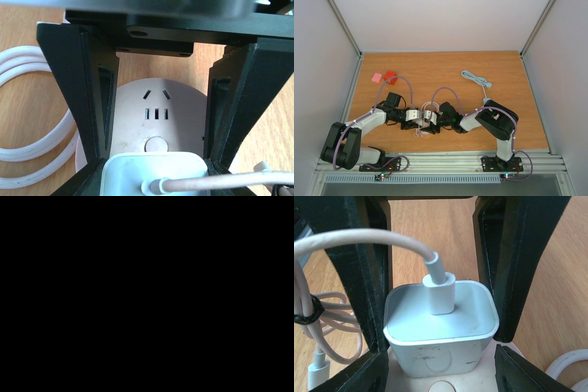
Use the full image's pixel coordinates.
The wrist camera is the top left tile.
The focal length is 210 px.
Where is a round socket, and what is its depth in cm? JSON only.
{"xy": [156, 103], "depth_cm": 14.2}
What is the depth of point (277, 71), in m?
0.08
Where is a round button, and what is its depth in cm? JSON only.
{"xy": [156, 145], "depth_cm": 13.0}
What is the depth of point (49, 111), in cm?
17.0
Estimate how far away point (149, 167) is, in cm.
8.2
